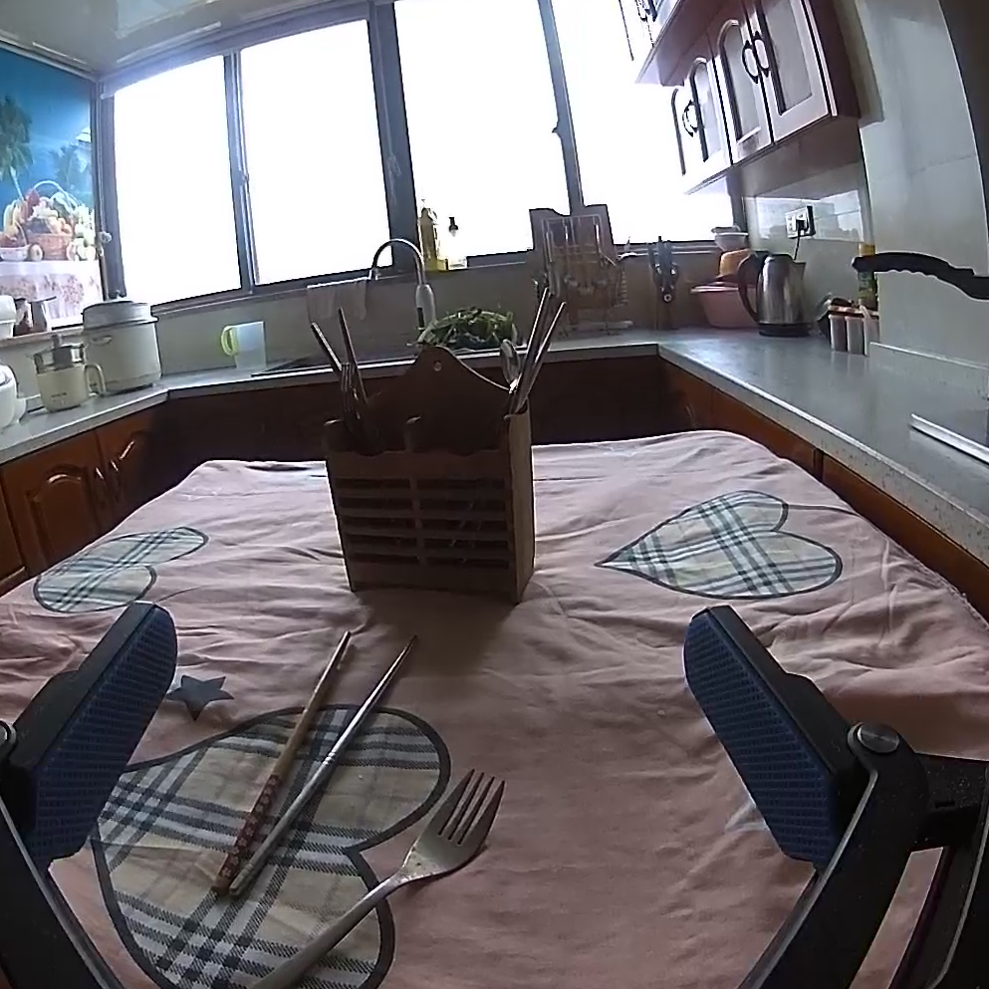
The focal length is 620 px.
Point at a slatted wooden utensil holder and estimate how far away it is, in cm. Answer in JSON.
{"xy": [438, 512], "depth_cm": 44.6}
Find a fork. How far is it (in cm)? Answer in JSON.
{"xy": [454, 832], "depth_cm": 23.1}
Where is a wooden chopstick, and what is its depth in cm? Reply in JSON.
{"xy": [239, 854], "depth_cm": 21.5}
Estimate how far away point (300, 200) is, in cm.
234.0
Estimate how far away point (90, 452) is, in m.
1.41
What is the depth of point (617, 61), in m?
2.02
